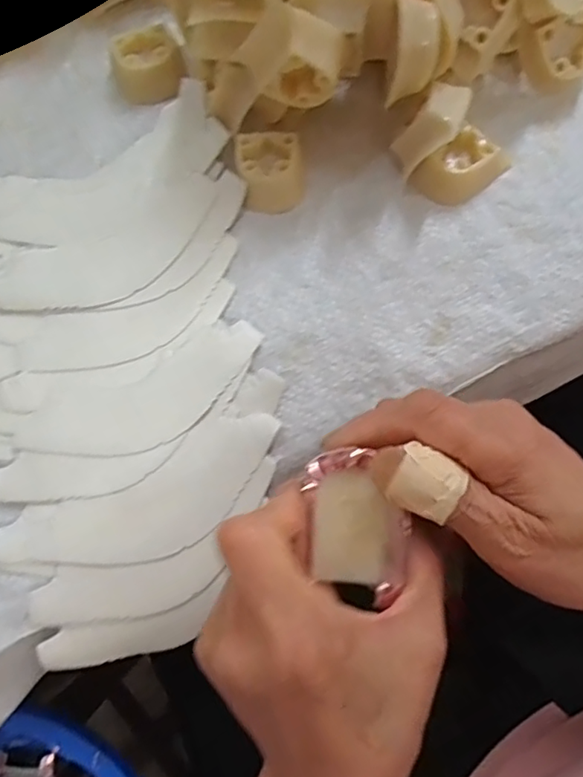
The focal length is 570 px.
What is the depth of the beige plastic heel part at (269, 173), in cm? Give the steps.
Edges: (269, 131), (269, 214)
Real size ≈ 4.2 cm
Size in the image = 214 - 131 = 83 px
Distance = focal length · real size / size in the image = 570 · 4.2 / 83 = 28.8 cm
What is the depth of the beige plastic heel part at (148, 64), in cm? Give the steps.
Edges: (135, 30), (157, 103)
Real size ≈ 4.2 cm
Size in the image = √((157 - 135)² + (103 - 30)²) = 76 px
Distance = focal length · real size / size in the image = 570 · 4.2 / 76 = 31.5 cm
